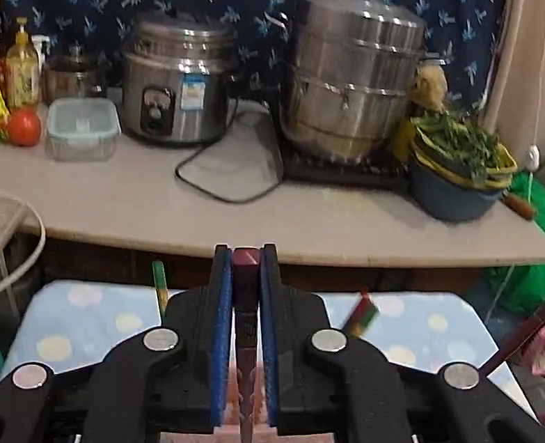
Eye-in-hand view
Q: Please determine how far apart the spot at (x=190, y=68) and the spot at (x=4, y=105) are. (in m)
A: That's roughly 0.435 metres.
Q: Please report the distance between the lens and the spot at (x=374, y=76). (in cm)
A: 74.5 centimetres, roughly.
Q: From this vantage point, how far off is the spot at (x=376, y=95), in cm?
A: Maybe 76.5 centimetres.
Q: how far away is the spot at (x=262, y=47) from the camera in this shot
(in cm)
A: 106.9 centimetres from the camera.
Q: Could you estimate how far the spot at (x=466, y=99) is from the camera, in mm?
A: About 1060 millimetres.
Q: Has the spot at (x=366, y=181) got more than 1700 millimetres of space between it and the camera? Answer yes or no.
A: No.
